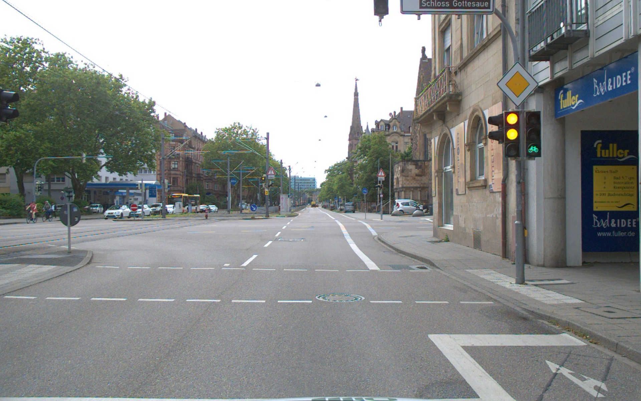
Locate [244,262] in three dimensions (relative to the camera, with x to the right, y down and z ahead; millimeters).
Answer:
(-2037, 1557, 13527)

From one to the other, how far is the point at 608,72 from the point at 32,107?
2823 inches

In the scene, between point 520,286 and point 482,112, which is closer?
point 520,286

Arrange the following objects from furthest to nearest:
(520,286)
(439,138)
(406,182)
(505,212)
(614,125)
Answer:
(406,182) > (439,138) > (505,212) > (614,125) > (520,286)

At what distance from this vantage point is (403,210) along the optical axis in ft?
211

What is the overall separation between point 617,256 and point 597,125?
9.81 feet

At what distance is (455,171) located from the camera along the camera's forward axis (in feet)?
61.0

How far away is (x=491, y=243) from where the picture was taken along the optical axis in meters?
14.9

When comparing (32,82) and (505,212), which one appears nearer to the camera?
(505,212)

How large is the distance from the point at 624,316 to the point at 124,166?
74923 mm

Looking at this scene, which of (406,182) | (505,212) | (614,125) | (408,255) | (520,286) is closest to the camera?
(520,286)

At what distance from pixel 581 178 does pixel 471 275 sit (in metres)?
3.56

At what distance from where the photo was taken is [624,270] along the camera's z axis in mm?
11189

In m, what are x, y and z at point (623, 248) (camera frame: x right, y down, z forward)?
(6.83, 1.13, 12.38)

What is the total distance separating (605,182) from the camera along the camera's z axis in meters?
12.4

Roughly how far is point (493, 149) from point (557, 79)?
2.81 meters

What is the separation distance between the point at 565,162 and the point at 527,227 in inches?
67.0

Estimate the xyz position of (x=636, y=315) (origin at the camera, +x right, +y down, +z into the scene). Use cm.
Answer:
(389, 142, 675)

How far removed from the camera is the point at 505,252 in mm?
13534

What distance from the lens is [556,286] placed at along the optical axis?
31.4ft

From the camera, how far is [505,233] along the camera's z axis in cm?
1351

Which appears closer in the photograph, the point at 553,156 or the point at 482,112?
the point at 553,156

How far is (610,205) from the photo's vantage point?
1237 centimetres
